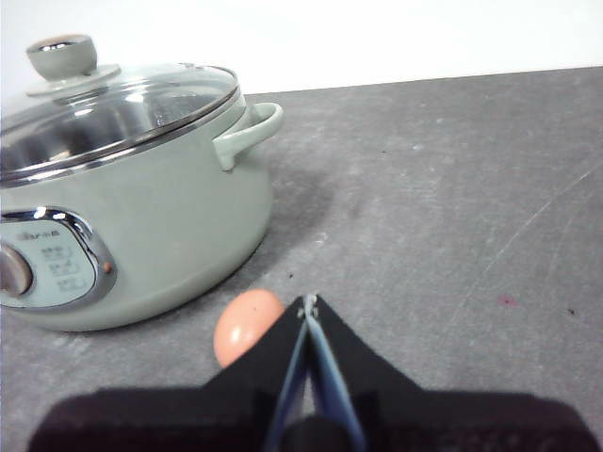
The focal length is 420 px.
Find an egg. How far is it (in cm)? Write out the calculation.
Location: (252, 313)
Opposite edges: (215, 353), (270, 291)
Size in pixels = √((270 − 215)² + (353 − 291)²) = 83 px
True size ≈ 5.1 cm
Depth = focal length × true size ÷ size in pixels = 420 × 5.1 ÷ 83 = 25.8 cm
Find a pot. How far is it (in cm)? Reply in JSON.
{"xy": [137, 193], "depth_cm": 26.5}
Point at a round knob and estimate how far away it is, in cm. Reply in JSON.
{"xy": [15, 270], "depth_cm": 26.2}
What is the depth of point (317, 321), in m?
0.109
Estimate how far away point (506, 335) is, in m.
0.261
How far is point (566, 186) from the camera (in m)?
0.383
